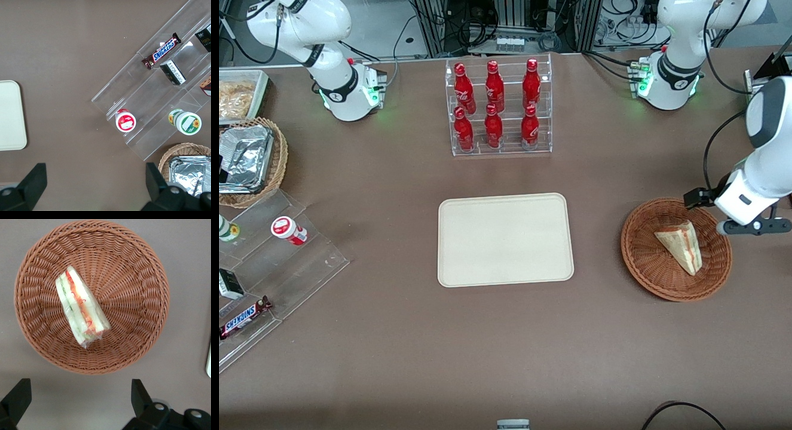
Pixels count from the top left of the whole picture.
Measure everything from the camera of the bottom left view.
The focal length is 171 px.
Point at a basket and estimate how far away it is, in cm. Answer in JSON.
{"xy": [125, 302], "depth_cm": 36.0}
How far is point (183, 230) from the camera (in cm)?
33.0
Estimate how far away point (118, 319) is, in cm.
37.1
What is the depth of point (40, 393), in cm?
44.8
